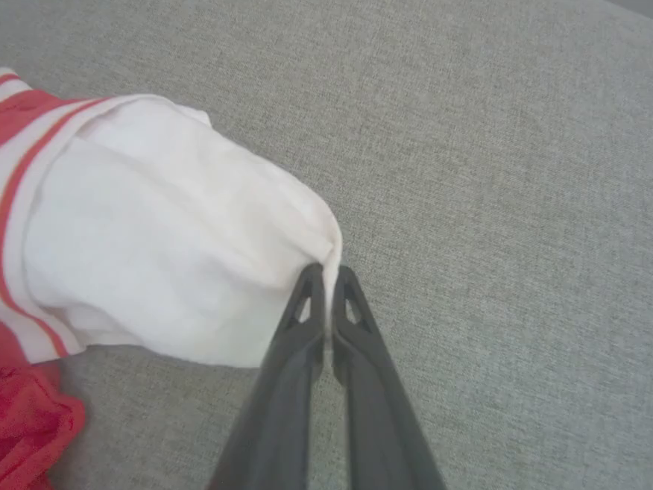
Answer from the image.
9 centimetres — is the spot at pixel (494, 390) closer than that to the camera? no
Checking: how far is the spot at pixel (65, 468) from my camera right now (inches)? 5.0 inches
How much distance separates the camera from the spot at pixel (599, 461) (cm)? 14.2 centimetres
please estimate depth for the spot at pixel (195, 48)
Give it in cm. 17.2 centimetres
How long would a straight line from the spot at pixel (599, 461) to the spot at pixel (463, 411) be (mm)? 58 millimetres
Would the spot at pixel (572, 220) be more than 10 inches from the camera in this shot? no
